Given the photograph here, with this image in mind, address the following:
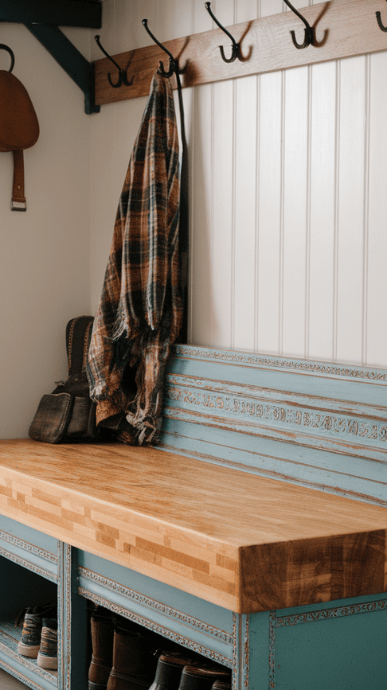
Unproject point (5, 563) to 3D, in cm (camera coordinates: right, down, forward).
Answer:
(-63, 73, 351)

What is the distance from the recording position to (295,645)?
7.07ft

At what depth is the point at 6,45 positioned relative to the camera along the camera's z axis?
3.60 m

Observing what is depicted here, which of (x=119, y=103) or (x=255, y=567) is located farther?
(x=119, y=103)

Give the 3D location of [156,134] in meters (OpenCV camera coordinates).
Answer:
(-0.11, -0.63, 3.22)

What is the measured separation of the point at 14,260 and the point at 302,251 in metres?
1.24

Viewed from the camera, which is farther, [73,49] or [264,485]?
[73,49]

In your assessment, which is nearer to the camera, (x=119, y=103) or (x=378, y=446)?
(x=378, y=446)

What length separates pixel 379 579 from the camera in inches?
88.0

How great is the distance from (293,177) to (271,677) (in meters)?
1.32

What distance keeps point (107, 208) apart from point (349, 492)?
5.18 ft

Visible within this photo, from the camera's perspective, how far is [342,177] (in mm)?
2667

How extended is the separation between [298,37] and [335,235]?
21.2 inches

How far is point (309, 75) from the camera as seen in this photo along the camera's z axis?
2771 mm

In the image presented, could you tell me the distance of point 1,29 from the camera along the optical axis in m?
3.60

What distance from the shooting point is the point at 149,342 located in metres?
3.28

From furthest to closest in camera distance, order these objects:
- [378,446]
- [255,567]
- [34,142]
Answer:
[34,142]
[378,446]
[255,567]

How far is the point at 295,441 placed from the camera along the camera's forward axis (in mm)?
2722

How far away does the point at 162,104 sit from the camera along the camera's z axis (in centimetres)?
324

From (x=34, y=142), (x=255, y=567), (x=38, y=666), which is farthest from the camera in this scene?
(x=34, y=142)

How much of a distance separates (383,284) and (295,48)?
2.28ft

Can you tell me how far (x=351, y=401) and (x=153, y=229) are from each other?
37.2 inches

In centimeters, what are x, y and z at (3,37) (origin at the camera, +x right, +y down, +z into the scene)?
(-64, -104, 360)
